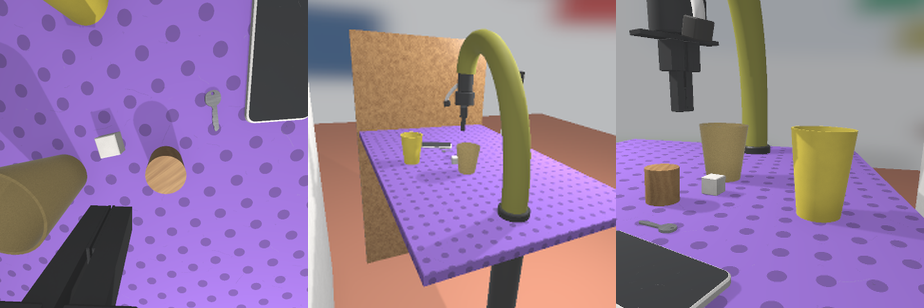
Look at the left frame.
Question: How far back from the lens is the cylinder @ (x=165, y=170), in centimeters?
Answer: Roughly 17.2 centimeters.

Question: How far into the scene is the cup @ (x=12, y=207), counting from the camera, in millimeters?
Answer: Roughly 186 millimeters.

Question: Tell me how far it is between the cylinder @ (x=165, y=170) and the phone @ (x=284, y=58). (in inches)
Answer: Roughly 7.1 inches.

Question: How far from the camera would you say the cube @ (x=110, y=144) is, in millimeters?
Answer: Roughly 192 millimeters.

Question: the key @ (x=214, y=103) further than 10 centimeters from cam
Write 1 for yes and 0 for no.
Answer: 1

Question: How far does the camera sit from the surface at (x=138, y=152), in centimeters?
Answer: Roughly 22.1 centimeters.

